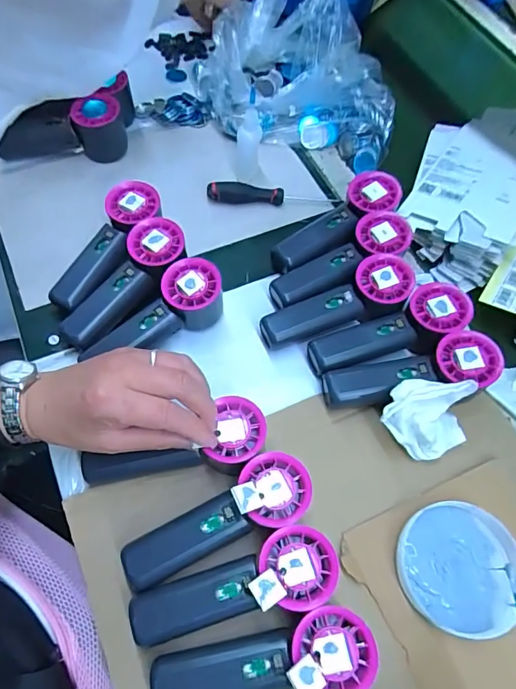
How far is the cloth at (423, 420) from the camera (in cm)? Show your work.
Edges: (390, 393), (475, 392)
True size across the view ≈ 7.6 cm
Size in pixels = sqrt((475 - 390)^2 + (393 - 392)^2) = 85 px
Focal length ≈ 440 px
Depth = focal length * true size / size in pixels = 440 * 7.6 / 85 = 39.3 cm
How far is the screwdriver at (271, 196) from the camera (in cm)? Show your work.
Edges: (207, 197), (331, 199)
True size across the view ≈ 15.0 cm
Size in pixels = sqrt((331 - 207)^2 + (199 - 197)^2) = 124 px
Depth = focal length * true size / size in pixels = 440 * 15.0 / 124 = 53.2 cm
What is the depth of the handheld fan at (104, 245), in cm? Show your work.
Edges: (149, 184), (53, 305)
True size across the view ≈ 16.4 cm
Size in pixels = sqrt((149 - 53)^2 + (305 - 184)^2) = 154 px
Depth = focal length * true size / size in pixels = 440 * 16.4 / 154 = 46.9 cm
